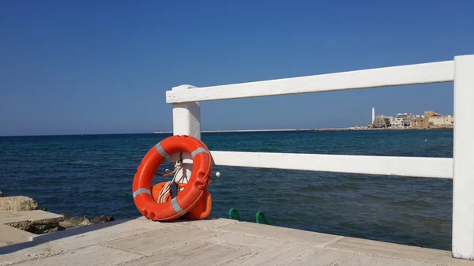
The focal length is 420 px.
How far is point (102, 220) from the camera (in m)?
6.145
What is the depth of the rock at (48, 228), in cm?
487.5
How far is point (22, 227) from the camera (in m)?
4.520
